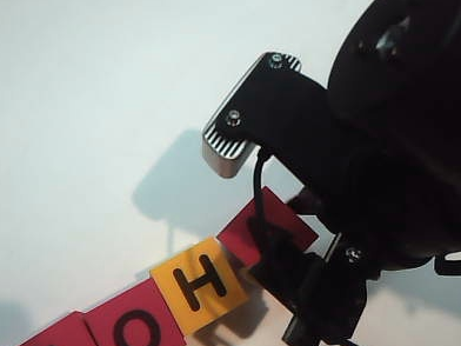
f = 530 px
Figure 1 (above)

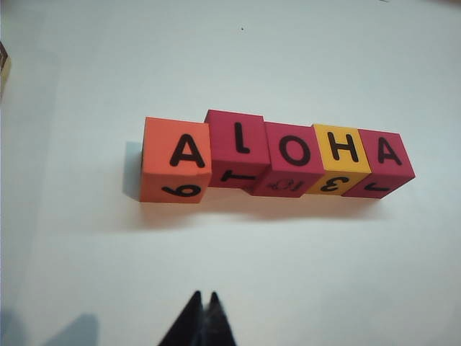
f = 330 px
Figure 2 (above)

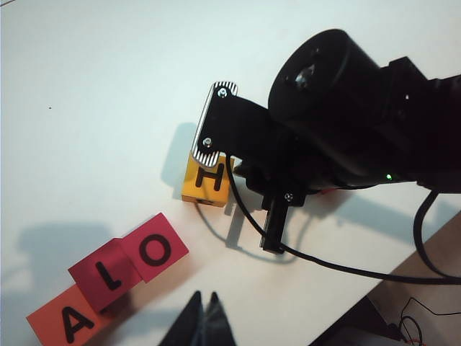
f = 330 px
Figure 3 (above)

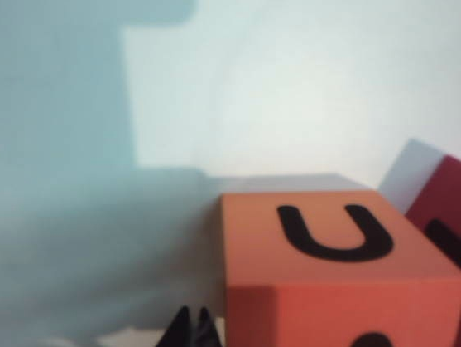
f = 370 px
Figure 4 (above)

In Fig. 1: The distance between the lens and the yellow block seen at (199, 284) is 35.9 centimetres.
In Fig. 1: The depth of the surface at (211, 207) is 42.6 centimetres.
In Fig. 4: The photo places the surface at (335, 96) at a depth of 11.6 centimetres.
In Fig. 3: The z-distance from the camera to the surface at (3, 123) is 38.7 centimetres.
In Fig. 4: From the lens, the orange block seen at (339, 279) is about 7.7 centimetres away.
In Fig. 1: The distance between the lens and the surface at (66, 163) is 42.4 centimetres.
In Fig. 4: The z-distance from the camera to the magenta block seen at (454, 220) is 10.7 centimetres.
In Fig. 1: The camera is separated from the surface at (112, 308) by 34.8 centimetres.
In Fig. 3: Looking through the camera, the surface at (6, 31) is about 41.0 centimetres away.
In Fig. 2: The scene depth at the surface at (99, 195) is 26.9 centimetres.
